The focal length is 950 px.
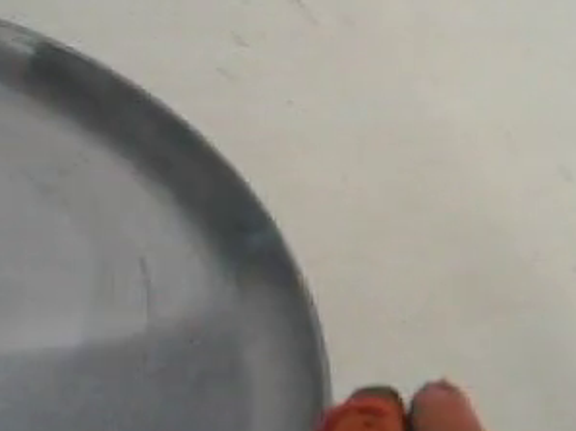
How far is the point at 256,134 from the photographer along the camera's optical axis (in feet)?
1.404

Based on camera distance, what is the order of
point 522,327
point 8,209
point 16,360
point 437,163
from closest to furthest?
point 16,360
point 8,209
point 522,327
point 437,163

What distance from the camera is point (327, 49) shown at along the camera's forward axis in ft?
1.610

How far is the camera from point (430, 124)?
498 mm

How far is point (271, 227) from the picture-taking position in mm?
376

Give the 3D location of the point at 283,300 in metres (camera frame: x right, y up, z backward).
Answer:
(-0.002, -0.032, -0.364)

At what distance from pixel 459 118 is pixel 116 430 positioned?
27.7 cm

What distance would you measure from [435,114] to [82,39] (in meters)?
0.191

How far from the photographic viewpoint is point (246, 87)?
443 millimetres

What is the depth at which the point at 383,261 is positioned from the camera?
0.420 meters

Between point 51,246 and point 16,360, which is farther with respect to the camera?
point 51,246

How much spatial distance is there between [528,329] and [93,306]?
209 millimetres

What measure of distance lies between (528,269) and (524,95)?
0.140 meters

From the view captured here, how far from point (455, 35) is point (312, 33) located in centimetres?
11.4

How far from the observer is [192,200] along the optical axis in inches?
14.81

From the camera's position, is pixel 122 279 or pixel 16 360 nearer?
pixel 16 360

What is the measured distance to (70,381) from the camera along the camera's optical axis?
0.317 metres

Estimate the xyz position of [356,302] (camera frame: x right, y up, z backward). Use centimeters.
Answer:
(2.9, -3.7, -39.9)

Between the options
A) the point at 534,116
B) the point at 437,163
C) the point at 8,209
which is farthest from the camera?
the point at 534,116

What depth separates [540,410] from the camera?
16.32 inches

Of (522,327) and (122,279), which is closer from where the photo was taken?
(122,279)

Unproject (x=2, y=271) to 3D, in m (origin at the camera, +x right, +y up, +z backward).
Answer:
(-0.093, -0.018, -0.328)

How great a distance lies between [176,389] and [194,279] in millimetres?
46
